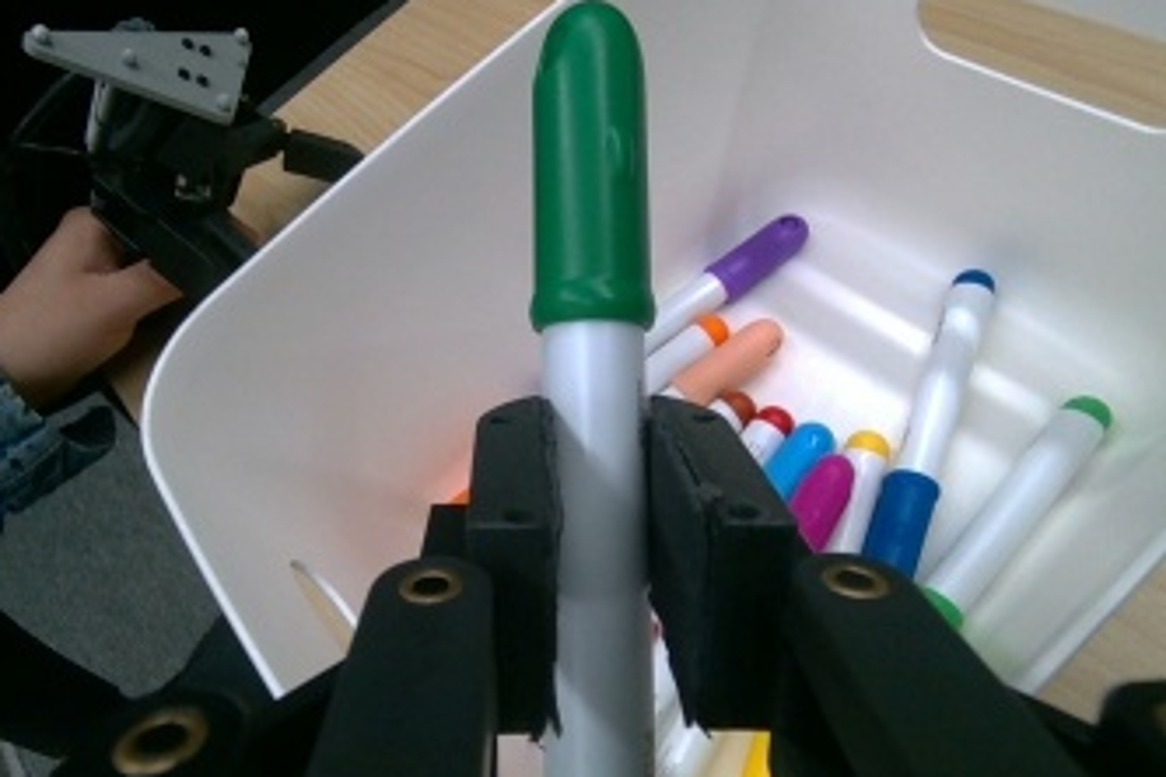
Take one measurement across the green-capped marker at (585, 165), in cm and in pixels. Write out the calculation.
Physical size ≈ 1.5 cm
Edge pixels: (532, 167), (644, 163)
Apparent size = √((644 − 532)² + (167 − 163)²) = 112 px
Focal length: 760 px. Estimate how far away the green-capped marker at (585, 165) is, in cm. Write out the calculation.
Depth = focal length × physical size / apparent size = 760 × 1.5 / 112 = 10.2 cm
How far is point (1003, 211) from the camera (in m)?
0.26
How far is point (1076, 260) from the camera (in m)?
0.25
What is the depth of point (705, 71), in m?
0.26
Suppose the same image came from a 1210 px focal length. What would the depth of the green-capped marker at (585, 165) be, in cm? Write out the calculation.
Depth = focal length × physical size / apparent size = 1210 × 1.5 / 112 = 16.2 cm
